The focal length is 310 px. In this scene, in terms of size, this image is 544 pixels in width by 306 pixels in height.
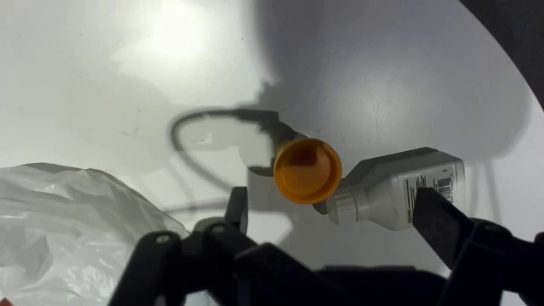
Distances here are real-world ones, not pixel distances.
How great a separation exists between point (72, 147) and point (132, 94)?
0.071m

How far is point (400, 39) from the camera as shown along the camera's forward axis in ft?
0.866

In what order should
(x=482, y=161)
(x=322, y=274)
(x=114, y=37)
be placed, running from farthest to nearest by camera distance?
(x=482, y=161), (x=114, y=37), (x=322, y=274)

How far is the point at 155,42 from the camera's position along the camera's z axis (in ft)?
0.816

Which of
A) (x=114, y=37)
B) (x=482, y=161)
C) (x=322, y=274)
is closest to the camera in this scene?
(x=322, y=274)

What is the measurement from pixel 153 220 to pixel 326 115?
18.4 centimetres

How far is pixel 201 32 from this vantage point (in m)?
0.250

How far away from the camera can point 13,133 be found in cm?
26.1

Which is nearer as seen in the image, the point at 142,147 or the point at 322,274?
the point at 322,274

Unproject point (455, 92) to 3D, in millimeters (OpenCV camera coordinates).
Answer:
(165, -56, 282)

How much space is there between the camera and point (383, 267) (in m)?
0.331

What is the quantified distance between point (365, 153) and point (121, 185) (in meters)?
0.225

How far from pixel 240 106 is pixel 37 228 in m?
0.174

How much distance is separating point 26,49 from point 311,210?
10.83 inches

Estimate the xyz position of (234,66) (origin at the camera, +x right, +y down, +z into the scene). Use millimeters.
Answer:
(-31, -73, 259)

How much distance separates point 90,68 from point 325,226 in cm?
25.2

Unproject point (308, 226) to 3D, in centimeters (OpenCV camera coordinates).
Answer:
(3.6, 7.1, 31.1)

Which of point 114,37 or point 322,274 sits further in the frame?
point 114,37

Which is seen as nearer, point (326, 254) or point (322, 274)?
point (322, 274)

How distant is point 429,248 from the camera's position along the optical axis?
1.086ft

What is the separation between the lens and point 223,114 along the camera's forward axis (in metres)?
0.271

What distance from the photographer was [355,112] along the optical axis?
280mm

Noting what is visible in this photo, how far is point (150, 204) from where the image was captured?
0.288m
